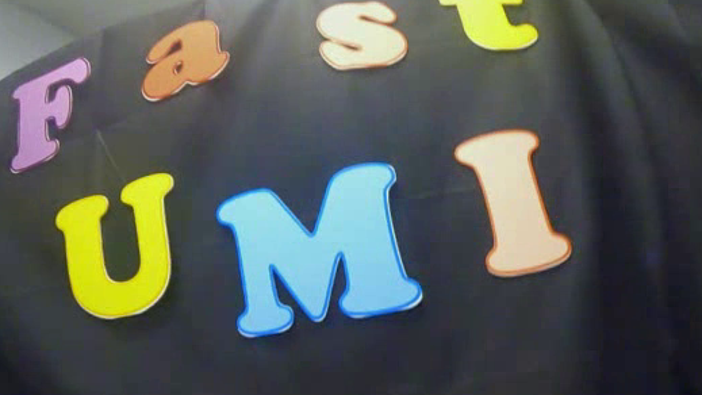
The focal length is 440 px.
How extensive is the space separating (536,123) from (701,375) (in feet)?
2.154

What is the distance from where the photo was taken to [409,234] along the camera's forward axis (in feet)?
2.634

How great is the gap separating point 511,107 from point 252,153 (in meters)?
0.527

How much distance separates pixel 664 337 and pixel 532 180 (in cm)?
45.1

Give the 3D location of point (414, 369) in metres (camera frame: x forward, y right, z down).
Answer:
(0.738, 0.115, 0.355)

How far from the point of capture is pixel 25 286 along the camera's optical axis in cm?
84.7

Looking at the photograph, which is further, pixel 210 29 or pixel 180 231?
pixel 210 29

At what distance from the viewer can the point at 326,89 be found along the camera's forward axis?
0.905 meters

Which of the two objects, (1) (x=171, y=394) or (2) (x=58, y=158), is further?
(2) (x=58, y=158)

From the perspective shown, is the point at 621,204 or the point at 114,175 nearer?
the point at 621,204

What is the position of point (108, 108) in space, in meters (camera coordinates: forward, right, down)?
(0.967, -0.584, -0.290)

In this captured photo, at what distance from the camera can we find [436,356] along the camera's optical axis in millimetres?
739

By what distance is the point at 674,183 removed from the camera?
705mm

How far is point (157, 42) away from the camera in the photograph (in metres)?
1.010

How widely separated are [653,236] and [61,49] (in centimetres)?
160.1

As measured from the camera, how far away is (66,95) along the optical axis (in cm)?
99.5

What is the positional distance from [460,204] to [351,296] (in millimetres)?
281

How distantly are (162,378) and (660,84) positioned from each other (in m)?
1.224

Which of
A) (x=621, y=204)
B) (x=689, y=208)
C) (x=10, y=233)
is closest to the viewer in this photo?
(x=689, y=208)

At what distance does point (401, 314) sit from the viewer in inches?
30.24

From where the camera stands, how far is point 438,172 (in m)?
0.829

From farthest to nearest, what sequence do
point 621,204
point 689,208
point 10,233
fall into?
point 10,233 → point 621,204 → point 689,208

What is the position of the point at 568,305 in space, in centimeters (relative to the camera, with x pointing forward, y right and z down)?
(73.0, 40.6, 21.0)
